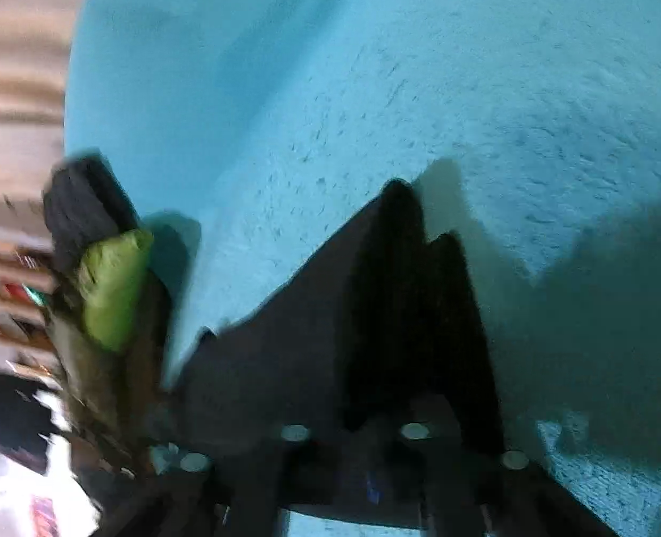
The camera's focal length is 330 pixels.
Distance, pixel (482,265) to pixel (546,434)? (in cm) A rough figure will do. -> 7 centimeters
Depth to pixel (93,450), please. (in cm) A rough figure will do. -> 57 centimeters
Is pixel (482,265) farther from the camera than pixel (412,111), or is it the other way around? -> Pixel (412,111)
How far into the scene is pixel (100,284), counting from the camera? (in cm) A rough figure will do. -> 70 centimeters
Depth estimate for pixel (81,179), please. (in cm) A rough figure will do. -> 61 centimeters
please estimate depth for pixel (496,177)
(in cm) A rough figure will do. -> 13 centimeters
Estimate the distance between the camera and pixel (546,434). (in cm) A rough figure will do. -> 8 centimeters
Please give distance of pixel (81,179) from pixel (412,111). (in cm) A rough figure will do. -> 80 centimeters
